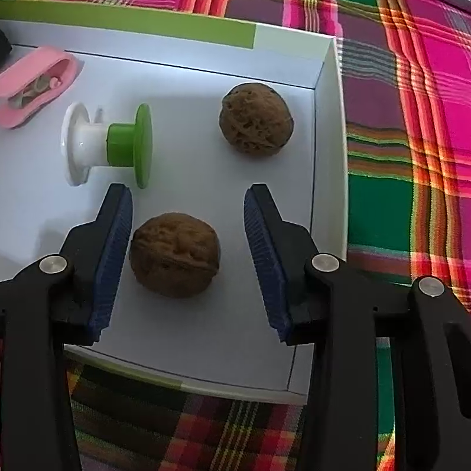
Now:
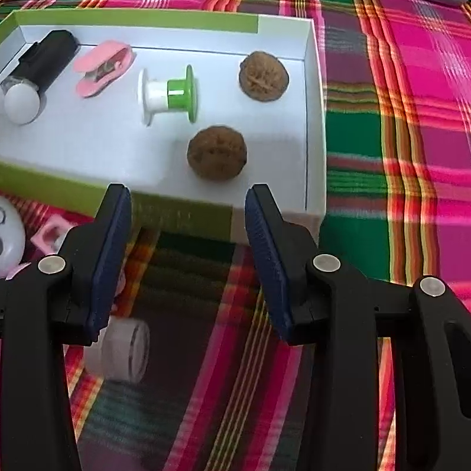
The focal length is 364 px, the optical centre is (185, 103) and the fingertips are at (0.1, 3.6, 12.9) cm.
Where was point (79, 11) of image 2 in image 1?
[19, 1]
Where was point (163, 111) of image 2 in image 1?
[101, 165]
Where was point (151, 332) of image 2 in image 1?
out of view
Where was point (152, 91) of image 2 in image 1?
[84, 139]
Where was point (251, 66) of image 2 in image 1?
[239, 108]
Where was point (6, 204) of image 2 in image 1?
out of view
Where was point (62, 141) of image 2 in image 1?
out of view
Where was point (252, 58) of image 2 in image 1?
[240, 95]
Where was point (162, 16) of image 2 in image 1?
[124, 15]
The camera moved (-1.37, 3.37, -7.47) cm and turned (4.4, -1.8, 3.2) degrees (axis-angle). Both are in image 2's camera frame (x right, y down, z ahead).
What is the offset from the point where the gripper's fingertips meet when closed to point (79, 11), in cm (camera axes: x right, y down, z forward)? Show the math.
In image 1: (19, 1)
Lens distortion: too large to triangulate
Depth ≈ 26.7 cm
Right of the camera ≈ -8.2 cm
Down from the camera ≈ -7.1 cm
Offset = (right, down, depth) - fingertips = (-8.2, -7.1, 26.7) - (0.1, 3.6, 12.9) = (-8.3, -10.7, 13.8) cm
Between the fingers? no
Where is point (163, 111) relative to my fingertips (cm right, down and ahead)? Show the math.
In image 1: (101, 165)
Lens distortion: small
With the camera's turn undone = (101, 165) rotated by (-4.4, 1.8, -3.2) degrees = (116, 198)
Shift in y = 198 - 111 = 87 px
Pixels from centre = 198 - 103 = 95 px
Depth = (focal length × move down - pixels from centre × move ahead) / shift = (364 × 3.37 - 95 × (-7.47)) / 87 = (1226.68 - (-709.65)) / 87 = 1936.33 / 87 = 22.3 cm
Right of the camera = (x - centre x) × depth / focal length = (163 - 185) × 22.3 / 364 = -1.3 cm
Down from the camera = (y - centre y) × depth / focal length = (111 - 103) × 22.3 / 364 = 0.5 cm
Offset = (right, down, depth) - fingertips = (-1.3, 0.5, 22.3) - (0.1, 3.6, 12.9) = (-1.4, -3.1, 9.4) cm
Between the fingers? no
